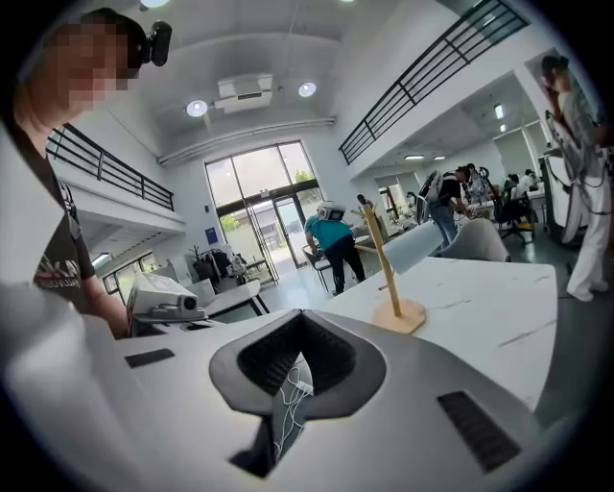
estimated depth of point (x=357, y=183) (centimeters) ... 473
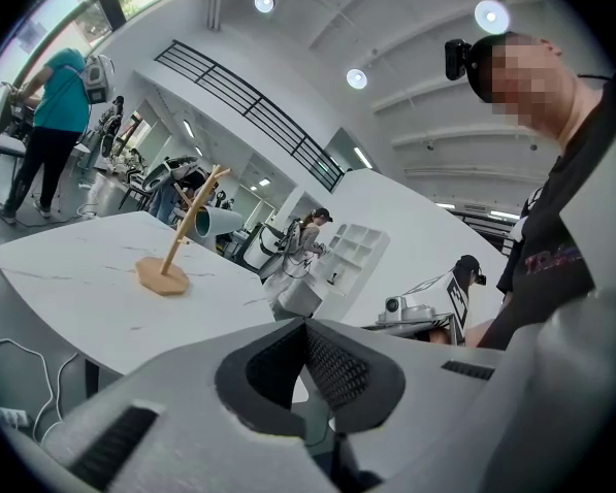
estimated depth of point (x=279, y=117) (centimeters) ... 306
